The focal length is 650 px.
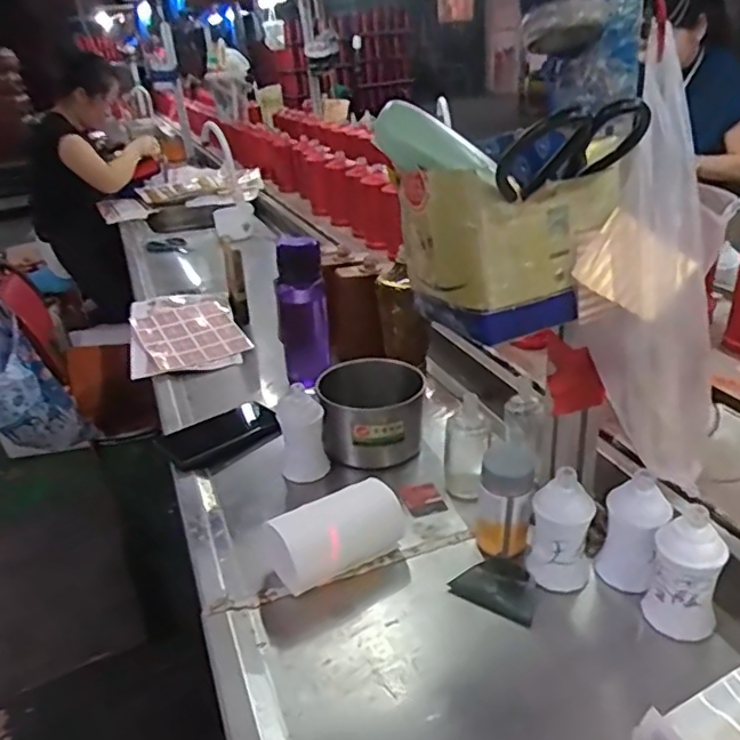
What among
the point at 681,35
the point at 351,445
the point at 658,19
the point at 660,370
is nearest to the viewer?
the point at 658,19

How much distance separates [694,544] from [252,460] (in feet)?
1.734

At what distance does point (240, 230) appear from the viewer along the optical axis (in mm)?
1801

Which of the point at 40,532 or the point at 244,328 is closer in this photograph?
the point at 244,328

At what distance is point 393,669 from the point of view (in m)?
0.552

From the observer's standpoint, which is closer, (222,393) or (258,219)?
(222,393)

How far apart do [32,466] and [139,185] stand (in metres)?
1.022

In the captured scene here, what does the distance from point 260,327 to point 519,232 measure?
1.291 m

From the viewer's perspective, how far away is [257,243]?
74.34 inches

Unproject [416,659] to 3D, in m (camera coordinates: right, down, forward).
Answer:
(0.040, 0.252, 0.565)

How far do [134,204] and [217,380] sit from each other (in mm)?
1404

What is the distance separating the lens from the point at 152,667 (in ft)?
4.167

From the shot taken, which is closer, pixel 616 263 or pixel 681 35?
pixel 616 263

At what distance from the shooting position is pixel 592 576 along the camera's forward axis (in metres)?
0.645

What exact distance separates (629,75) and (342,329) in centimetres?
68.4

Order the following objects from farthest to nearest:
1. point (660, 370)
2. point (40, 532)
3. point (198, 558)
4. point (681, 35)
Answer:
point (40, 532)
point (681, 35)
point (198, 558)
point (660, 370)

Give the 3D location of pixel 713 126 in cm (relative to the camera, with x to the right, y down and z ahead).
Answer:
(96.0, -68.2, 181.6)

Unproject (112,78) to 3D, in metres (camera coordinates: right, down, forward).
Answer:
(-0.879, -0.996, 2.217)

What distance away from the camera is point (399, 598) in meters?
0.635

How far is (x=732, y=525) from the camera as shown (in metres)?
0.645

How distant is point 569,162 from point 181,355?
0.822 meters

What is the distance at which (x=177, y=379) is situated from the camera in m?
1.073

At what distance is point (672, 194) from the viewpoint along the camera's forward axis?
473 mm
